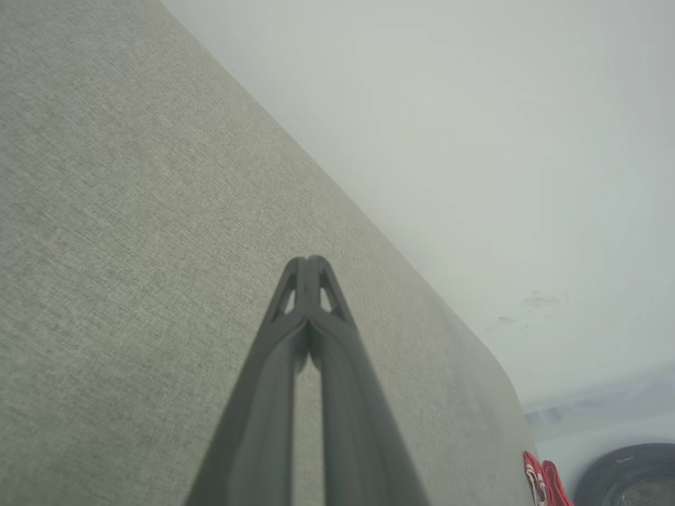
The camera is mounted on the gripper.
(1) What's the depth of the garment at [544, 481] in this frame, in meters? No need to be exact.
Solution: Around 0.48 m.
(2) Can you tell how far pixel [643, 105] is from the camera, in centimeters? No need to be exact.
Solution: About 57 cm.
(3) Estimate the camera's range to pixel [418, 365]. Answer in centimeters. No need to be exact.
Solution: Roughly 38 cm.
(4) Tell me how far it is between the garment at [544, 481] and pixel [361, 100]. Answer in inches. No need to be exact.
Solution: It comes to 25 in.
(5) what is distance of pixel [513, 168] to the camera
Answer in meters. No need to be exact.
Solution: Maybe 0.65 m.
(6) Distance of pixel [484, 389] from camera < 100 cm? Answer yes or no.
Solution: yes
